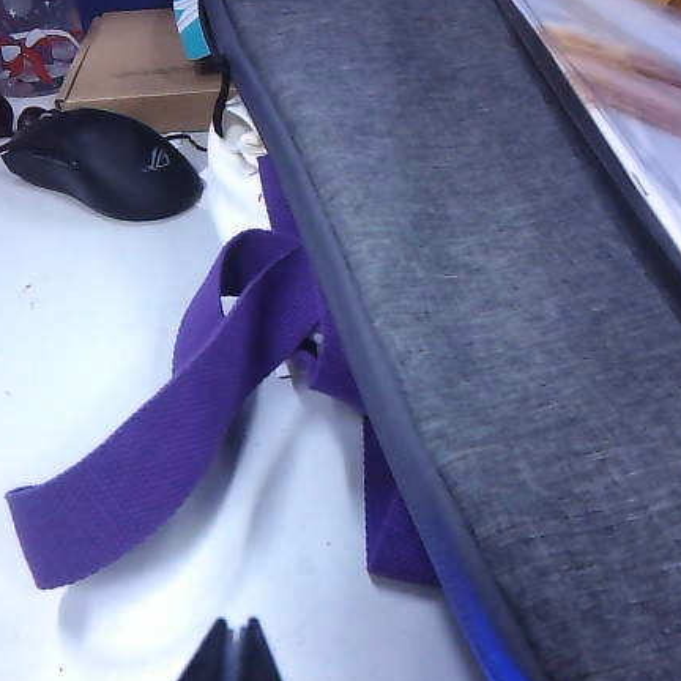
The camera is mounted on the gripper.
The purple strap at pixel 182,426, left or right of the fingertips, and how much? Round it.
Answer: I'd say 3 centimetres to the left.
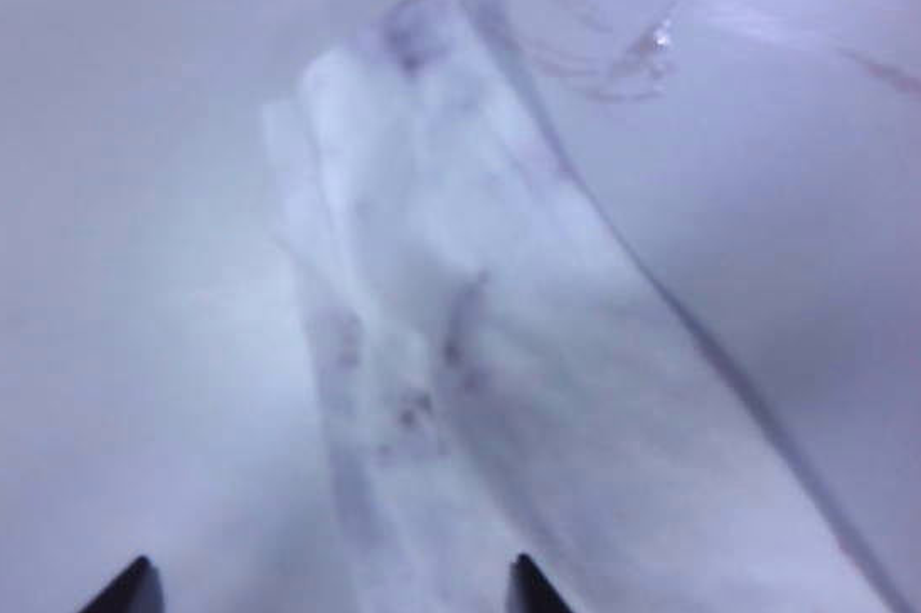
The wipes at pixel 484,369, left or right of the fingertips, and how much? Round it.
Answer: I'd say 2 centimetres to the right.
